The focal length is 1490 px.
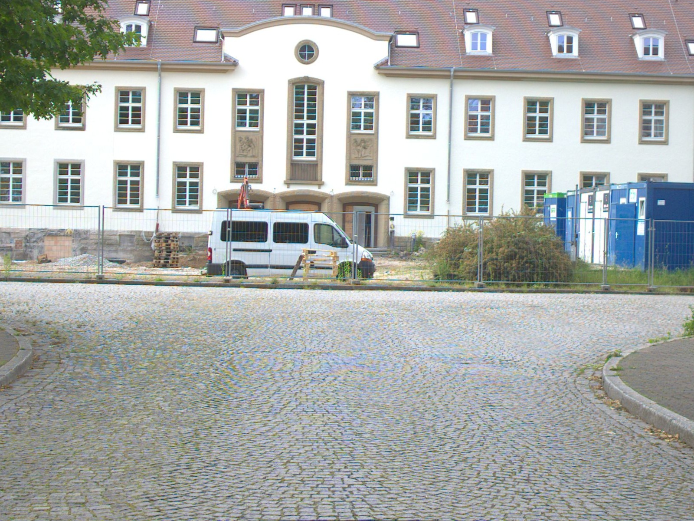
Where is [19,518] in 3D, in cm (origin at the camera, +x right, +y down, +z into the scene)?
(-175, 137, 793)

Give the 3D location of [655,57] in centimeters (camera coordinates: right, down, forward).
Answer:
(1577, -1032, 7596)

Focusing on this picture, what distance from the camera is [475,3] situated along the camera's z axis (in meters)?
79.0

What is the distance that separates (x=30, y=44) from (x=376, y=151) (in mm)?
54567

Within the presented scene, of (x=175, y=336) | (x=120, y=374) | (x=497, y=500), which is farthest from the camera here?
(x=175, y=336)

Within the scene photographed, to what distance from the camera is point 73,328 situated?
72.9 feet

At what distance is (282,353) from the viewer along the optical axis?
58.8 feet

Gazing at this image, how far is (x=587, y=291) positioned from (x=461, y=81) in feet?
128

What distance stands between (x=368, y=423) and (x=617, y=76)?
65891 millimetres

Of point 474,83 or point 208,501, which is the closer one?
point 208,501

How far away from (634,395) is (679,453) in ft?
9.73

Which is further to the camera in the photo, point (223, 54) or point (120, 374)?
point (223, 54)

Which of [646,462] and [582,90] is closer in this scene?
[646,462]

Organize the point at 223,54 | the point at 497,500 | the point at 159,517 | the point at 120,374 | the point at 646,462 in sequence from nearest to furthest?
the point at 159,517, the point at 497,500, the point at 646,462, the point at 120,374, the point at 223,54

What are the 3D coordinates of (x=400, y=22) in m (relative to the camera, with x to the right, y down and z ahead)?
(2.80, -12.31, 77.57)

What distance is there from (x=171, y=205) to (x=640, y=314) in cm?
4778

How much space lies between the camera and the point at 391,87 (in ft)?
246

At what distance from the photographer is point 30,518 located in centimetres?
793

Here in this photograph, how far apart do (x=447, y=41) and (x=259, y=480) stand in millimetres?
68835

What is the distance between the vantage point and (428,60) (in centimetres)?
7496

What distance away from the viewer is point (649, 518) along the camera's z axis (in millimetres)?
8256

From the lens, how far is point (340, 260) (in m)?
43.8

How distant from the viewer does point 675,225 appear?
146 ft
